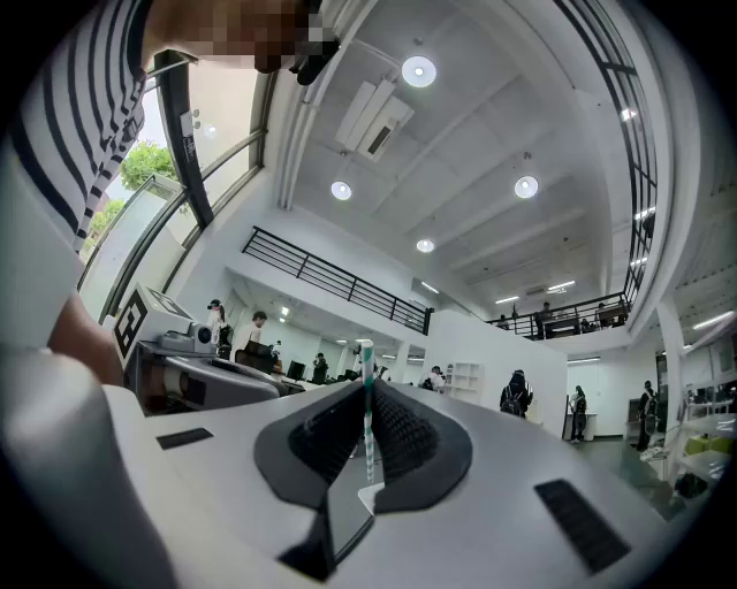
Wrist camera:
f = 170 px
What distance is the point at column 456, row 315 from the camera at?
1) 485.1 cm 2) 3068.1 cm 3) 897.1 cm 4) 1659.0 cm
1) 485.1 cm
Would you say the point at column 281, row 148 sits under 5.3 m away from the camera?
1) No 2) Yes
2) Yes
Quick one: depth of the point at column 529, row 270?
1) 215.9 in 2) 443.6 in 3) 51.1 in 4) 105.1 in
1) 215.9 in
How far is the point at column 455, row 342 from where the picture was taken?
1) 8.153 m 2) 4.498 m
2) 4.498 m
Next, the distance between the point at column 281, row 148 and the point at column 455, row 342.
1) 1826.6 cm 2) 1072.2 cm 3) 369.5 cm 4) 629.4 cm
4) 629.4 cm
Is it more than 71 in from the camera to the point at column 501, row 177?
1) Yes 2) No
1) Yes
